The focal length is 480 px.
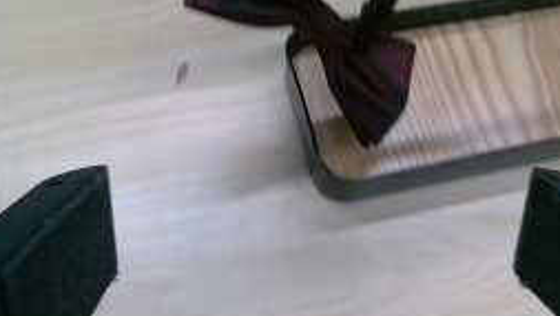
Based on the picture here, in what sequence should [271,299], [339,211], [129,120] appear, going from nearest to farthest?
[271,299]
[339,211]
[129,120]

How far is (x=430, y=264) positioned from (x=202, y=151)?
0.14 metres

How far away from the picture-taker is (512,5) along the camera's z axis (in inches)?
11.51

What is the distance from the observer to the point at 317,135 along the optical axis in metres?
0.26

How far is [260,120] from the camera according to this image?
0.28 m

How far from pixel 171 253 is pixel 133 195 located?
0.126 feet

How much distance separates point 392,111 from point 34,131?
0.20 m

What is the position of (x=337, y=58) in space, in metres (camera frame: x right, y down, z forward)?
(0.025, -0.043, 0.212)

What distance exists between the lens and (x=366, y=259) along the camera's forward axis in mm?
242

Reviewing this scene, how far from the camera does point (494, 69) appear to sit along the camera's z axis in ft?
0.93

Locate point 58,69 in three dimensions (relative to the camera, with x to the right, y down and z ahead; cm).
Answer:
(-13.2, -5.2, 29.0)

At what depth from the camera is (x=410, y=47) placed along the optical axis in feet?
0.77

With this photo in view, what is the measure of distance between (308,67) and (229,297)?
0.452 ft

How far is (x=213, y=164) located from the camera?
0.26 metres

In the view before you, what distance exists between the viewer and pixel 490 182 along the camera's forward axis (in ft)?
0.86

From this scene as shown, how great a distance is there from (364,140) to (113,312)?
15.1cm

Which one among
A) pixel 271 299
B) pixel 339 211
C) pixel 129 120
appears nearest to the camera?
pixel 271 299

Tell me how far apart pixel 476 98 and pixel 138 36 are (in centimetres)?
20.5

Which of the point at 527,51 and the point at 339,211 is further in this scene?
the point at 527,51

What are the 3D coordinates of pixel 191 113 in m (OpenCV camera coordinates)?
(-0.051, -0.025, 0.278)

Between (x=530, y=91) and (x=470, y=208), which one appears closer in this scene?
(x=470, y=208)

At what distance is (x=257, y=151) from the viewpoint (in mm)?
268

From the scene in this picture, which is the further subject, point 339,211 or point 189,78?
point 189,78
